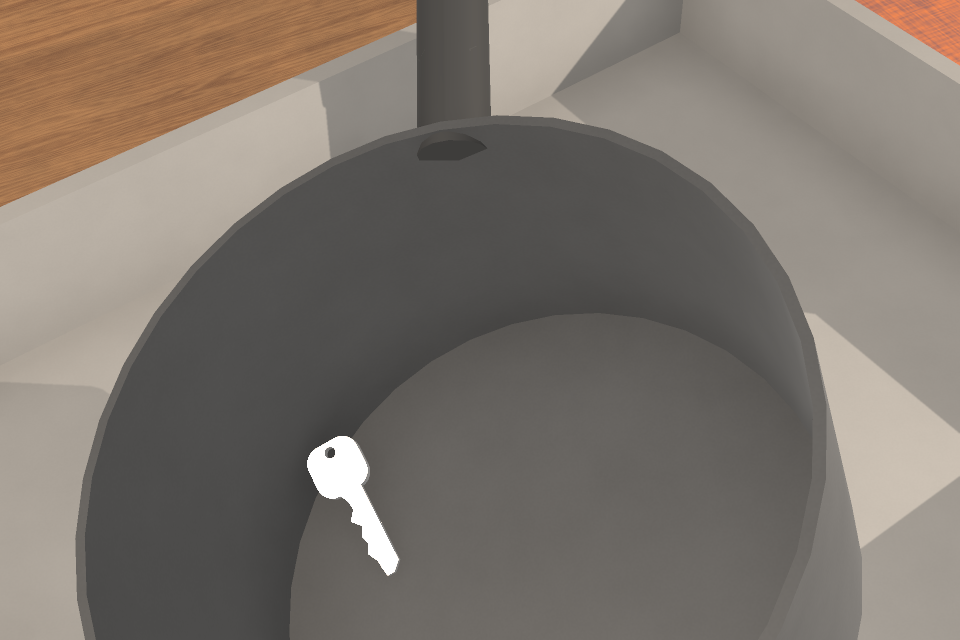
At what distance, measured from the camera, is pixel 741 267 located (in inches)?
13.22

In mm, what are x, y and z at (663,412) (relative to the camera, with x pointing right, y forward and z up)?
(61, 417, -31)

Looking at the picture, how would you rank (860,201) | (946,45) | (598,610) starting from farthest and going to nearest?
(946,45) > (860,201) > (598,610)

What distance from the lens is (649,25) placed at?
0.673 metres

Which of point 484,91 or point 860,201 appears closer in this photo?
point 484,91

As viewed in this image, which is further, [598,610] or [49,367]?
[49,367]

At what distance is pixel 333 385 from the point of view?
43.5 cm

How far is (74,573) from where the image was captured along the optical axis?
481 mm

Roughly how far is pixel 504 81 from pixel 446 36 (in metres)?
0.267

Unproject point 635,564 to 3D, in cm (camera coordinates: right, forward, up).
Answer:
(4.9, 39.6, -7.7)

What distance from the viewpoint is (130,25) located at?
1855 millimetres

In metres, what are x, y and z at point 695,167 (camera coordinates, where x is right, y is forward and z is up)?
(0.106, 0.620, 0.075)

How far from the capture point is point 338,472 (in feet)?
1.419

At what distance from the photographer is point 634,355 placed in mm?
430

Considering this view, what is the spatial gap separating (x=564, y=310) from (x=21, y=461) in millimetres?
239

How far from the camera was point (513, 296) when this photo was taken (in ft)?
1.435

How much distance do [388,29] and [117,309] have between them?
1323 millimetres

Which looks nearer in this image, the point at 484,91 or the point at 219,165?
the point at 484,91

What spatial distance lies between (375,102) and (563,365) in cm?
20.6

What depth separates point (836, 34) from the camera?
591 mm

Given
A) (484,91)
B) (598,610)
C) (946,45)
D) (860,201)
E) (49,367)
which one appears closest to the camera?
(484,91)

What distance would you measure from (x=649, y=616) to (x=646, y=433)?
0.061 m

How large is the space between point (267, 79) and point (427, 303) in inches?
54.96
